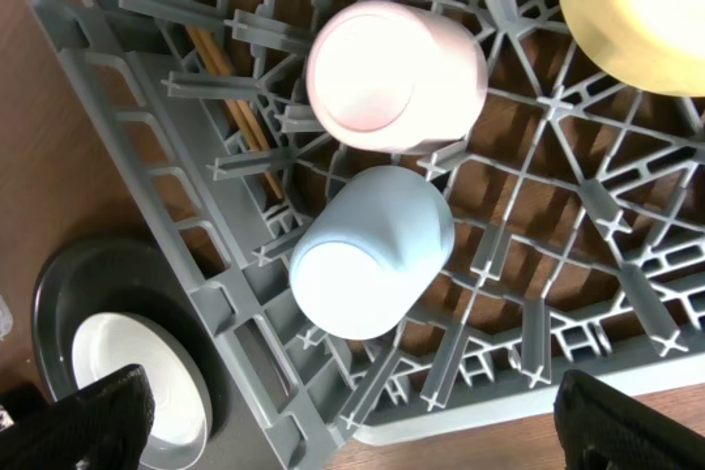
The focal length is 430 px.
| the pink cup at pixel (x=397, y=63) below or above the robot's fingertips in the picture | Above |
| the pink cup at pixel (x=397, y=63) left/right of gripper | Right |
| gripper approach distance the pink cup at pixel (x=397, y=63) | 0.11 m |
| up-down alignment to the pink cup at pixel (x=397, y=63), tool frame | 0.06 m up |
